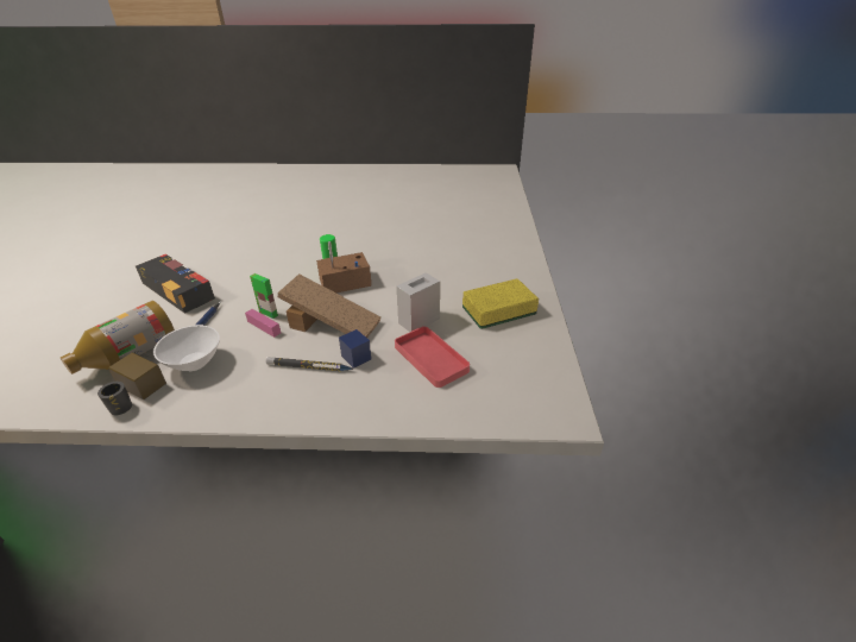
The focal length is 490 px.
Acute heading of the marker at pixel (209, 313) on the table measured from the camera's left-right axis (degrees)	79
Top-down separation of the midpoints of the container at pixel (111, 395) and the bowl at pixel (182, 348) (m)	0.116
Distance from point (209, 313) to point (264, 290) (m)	0.117
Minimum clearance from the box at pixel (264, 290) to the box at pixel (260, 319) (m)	0.015
